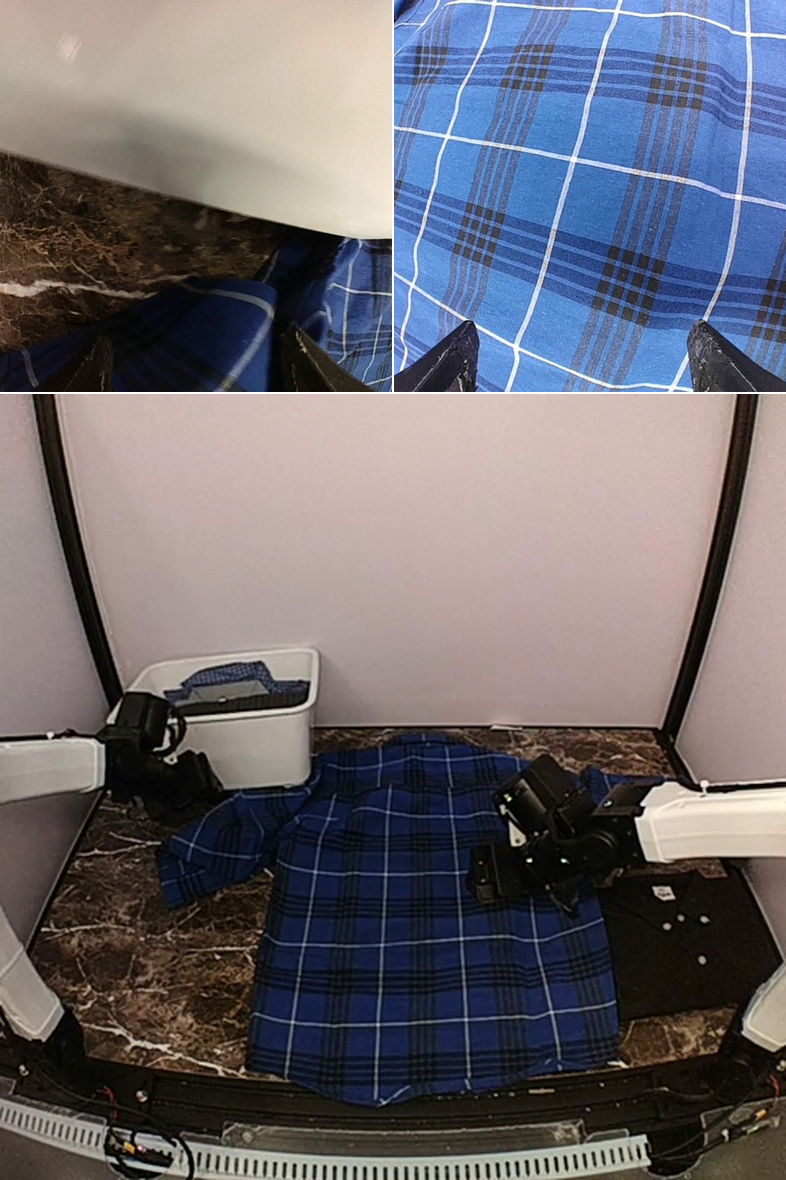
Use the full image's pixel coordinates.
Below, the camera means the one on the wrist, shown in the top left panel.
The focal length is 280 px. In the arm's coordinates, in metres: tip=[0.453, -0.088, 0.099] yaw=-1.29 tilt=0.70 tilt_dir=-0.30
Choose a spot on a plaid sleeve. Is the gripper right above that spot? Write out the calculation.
Plaid sleeve: pixel (207, 319)
Where the gripper would land: (147, 306)
Gap right in the image ≈ 0.020 m
Gap up in the image ≈ 0.000 m
Image right, in the arm's axes = (cos(yaw), sin(yaw)) = (cos(-1.29), sin(-1.29)) = (0.277, -0.961)
Image up, in the arm's axes = (-sin(yaw), cos(yaw)) = (0.961, 0.277)
Move = gap right * image right + gap up * image up = 0.020 * (0.277, -0.961) + 0.000 * (0.961, 0.277) = (0.006, -0.019) m
Target = tip + move = (0.453, -0.088) + (0.006, -0.019) = (0.459, -0.107) m
Distance to move = sqrt(0.006^2 + (-0.019)^2) = 0.01992 m
Lined up (within 0.02 m)? 0.01992 < 0.02, so yes
